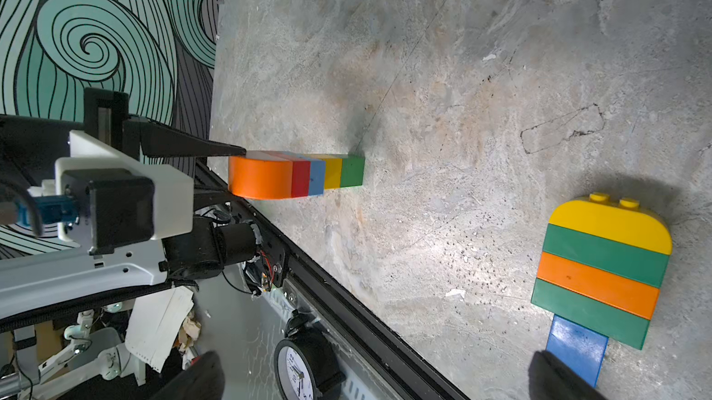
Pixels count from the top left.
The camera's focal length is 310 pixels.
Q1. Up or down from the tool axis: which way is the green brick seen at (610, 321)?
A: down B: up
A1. A

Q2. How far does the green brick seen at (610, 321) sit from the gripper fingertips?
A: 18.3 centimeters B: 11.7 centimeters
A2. A

